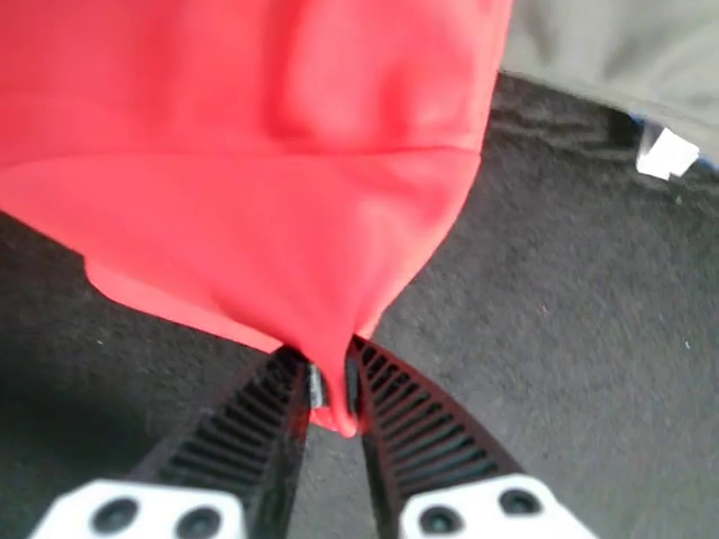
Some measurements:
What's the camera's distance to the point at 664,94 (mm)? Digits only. 159
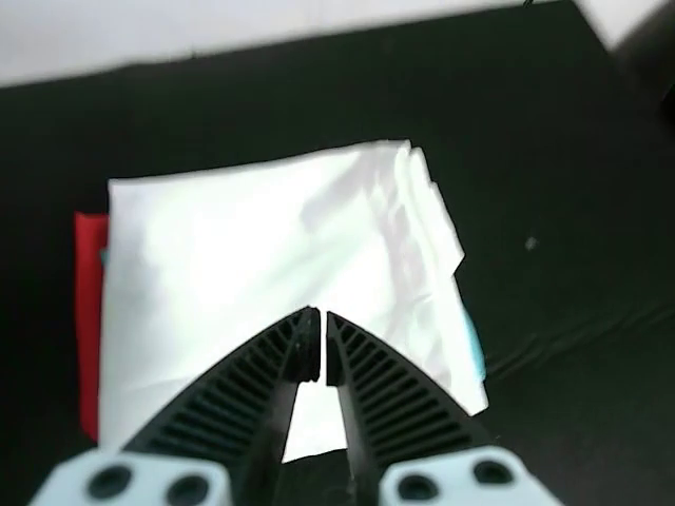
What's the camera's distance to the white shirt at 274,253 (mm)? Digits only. 324
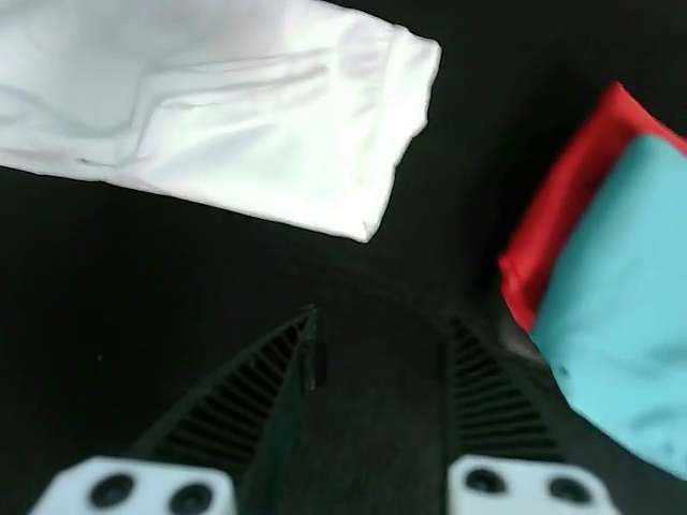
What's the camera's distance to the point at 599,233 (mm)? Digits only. 230
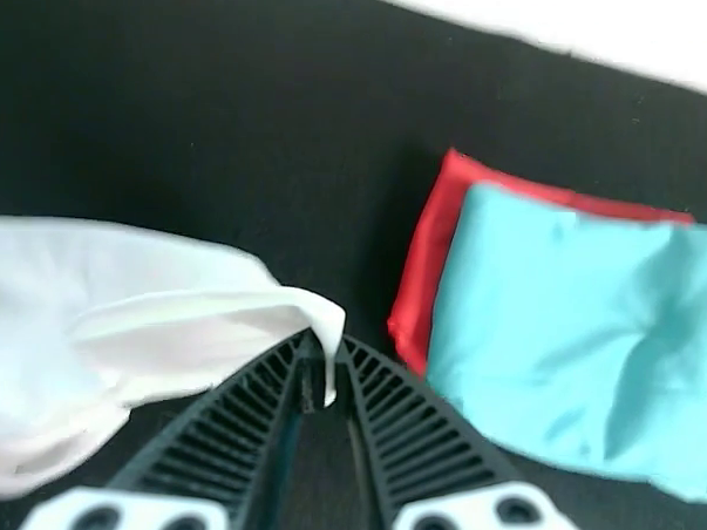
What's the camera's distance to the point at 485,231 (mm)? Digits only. 280
